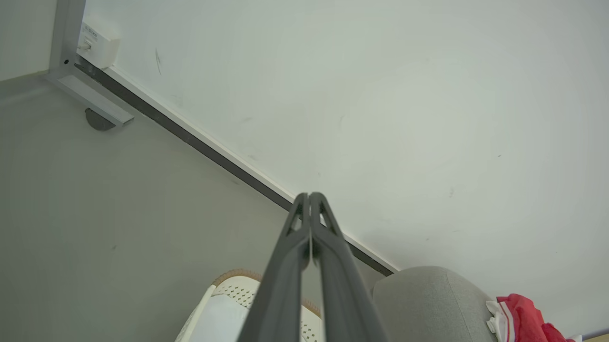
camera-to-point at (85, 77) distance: 57.3 centimetres
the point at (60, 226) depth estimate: 40.3 centimetres
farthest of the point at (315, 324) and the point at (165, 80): the point at (165, 80)
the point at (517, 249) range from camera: 82.1 centimetres
